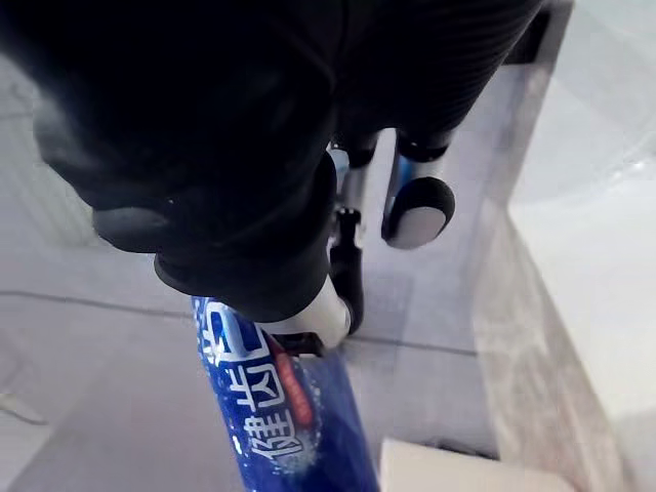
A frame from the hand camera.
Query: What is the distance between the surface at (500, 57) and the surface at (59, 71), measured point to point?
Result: Around 8.0 cm.
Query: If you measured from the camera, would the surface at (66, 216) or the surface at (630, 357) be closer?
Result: The surface at (630, 357).
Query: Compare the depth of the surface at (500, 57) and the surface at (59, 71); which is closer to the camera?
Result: The surface at (59, 71).
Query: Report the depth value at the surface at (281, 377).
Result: Around 11.4 cm.
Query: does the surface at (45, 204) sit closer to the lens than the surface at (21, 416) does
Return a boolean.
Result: True
